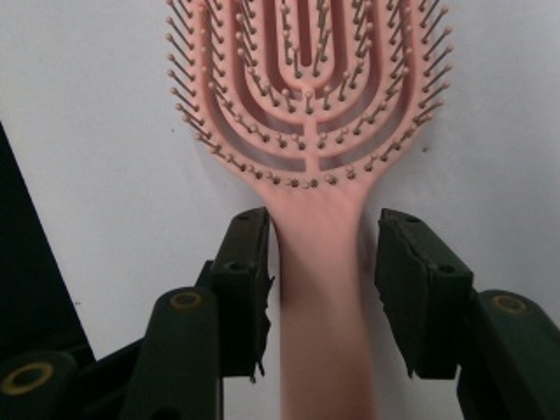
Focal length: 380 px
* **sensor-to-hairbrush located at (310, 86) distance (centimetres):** 8.5
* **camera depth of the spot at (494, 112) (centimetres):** 11.2
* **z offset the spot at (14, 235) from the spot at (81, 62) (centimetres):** 9.7
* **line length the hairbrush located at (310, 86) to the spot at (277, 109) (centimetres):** 0.9
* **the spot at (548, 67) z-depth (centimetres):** 11.0
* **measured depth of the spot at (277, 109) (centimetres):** 8.6
